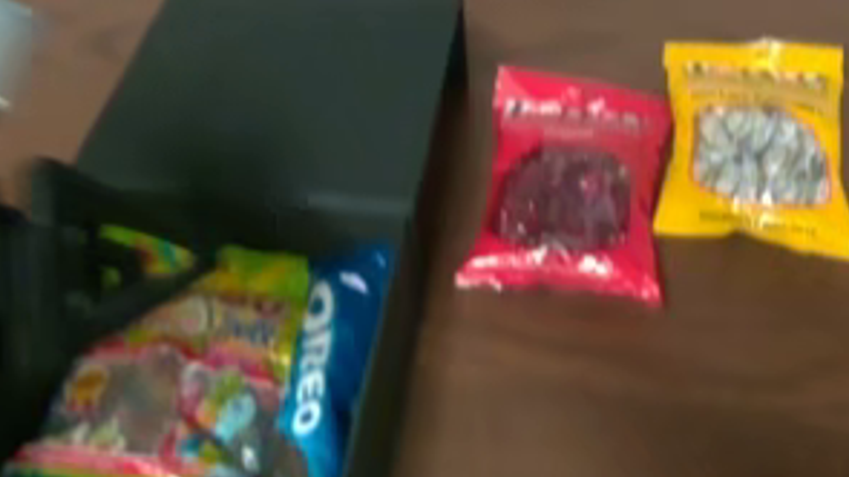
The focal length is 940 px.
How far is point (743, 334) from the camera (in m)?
0.504
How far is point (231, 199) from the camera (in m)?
0.503
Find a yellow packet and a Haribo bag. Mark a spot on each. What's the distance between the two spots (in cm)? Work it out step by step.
Yellow packet: pixel (755, 90), depth: about 59.1 cm
Haribo bag: pixel (582, 130), depth: about 58.2 cm
Gap in the image plane: about 11.5 cm
Depth gap = 59.1 - 58.2 = 0.9 cm
Distance = sqrt(gap in the image plane^2 + depth gap^2) = sqrt(11.5^2 + 0.9^2) = 11.5 cm
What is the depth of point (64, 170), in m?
0.304
